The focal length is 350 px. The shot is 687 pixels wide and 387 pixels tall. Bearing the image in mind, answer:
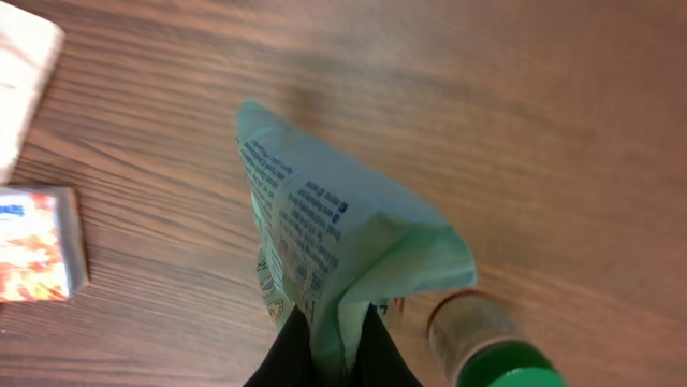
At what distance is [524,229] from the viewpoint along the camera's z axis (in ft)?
0.89

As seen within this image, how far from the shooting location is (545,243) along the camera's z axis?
0.904 ft

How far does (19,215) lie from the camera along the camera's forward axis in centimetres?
21.2

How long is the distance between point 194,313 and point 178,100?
0.16 meters

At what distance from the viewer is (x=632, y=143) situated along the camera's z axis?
258 millimetres

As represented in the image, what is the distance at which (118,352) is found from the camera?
0.895 ft

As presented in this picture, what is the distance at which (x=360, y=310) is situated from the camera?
0.241 feet

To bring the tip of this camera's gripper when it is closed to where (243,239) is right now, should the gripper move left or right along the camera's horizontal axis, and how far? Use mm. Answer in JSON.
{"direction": "left", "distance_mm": 71}

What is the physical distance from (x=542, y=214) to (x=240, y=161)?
23.1 cm

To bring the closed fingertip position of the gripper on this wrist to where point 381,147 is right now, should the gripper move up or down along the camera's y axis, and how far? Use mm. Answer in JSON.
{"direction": "up", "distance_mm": 66}

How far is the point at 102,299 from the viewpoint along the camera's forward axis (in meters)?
0.26

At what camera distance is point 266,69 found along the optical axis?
0.23m

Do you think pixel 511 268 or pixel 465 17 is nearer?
pixel 465 17

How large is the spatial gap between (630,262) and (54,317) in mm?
461

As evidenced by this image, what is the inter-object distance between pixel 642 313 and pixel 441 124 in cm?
25.4

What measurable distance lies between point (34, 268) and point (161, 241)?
0.07 meters

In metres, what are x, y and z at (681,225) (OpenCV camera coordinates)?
(0.277, 0.027, 0.280)

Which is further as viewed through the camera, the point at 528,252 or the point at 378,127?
the point at 528,252

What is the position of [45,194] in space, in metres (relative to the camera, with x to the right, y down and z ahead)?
(-0.185, 0.001, 0.215)

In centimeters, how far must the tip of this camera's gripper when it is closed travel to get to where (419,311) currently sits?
20.9

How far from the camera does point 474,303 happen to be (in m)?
0.28

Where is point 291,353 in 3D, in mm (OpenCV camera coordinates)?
(-9, 30, 65)

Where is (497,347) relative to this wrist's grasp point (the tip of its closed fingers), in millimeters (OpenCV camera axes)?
(104, 68, 133)

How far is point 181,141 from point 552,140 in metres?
0.26

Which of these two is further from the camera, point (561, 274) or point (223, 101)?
point (561, 274)
